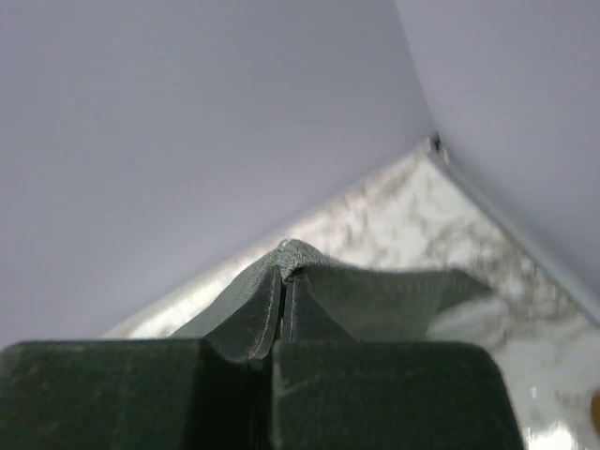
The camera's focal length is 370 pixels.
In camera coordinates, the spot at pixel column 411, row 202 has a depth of 71 cm.
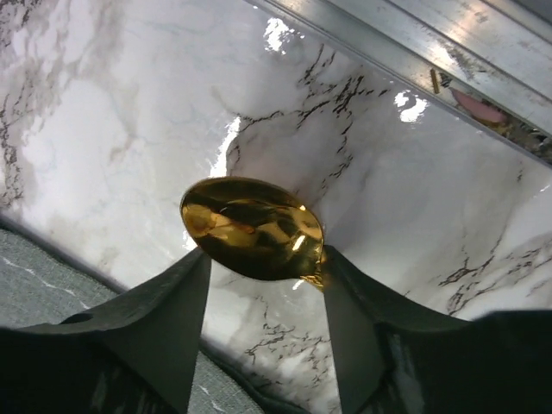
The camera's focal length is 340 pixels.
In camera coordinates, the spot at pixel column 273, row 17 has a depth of 11 cm.
